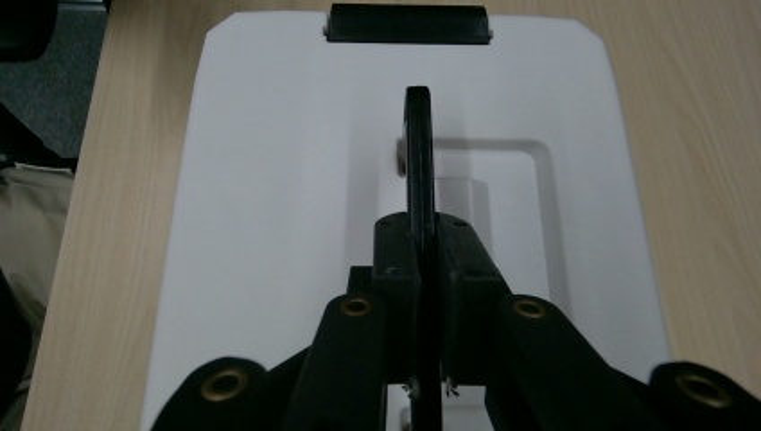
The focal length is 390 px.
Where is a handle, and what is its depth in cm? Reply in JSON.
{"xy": [417, 162], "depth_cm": 10.0}
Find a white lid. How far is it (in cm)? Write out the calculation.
Location: (270, 180)
Endpoints: (170, 223), (633, 177)
Size in pixels = √((633 − 170)² + (223 − 177)²) = 465 px
Real size ≈ 17.6 cm
Depth = focal length × real size / size in pixels = 390 × 17.6 / 465 = 14.8 cm
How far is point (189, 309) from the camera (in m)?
0.115
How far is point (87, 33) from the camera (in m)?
1.111
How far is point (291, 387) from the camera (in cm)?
6.2
